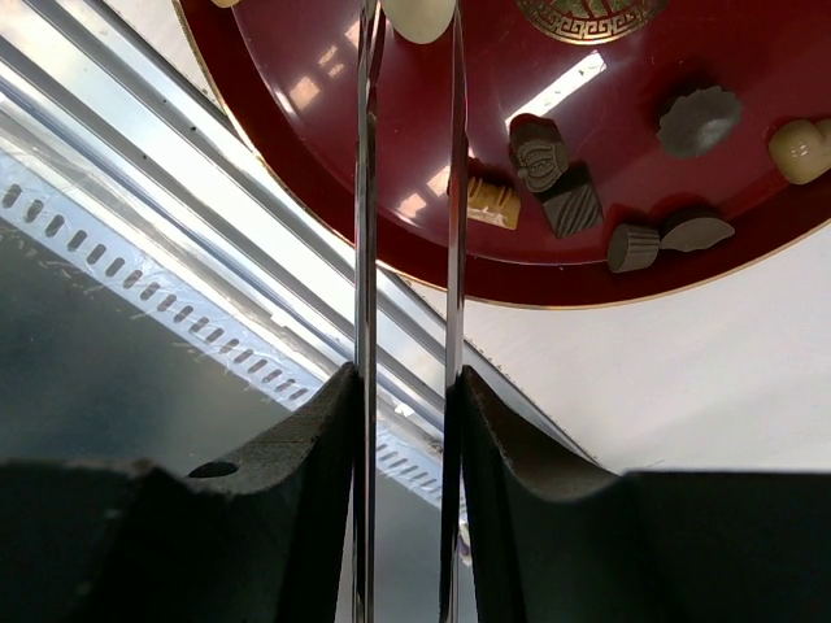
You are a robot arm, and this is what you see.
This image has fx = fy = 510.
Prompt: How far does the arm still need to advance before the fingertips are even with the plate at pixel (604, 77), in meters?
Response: 0.124 m

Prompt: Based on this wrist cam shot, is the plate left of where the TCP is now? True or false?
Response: false

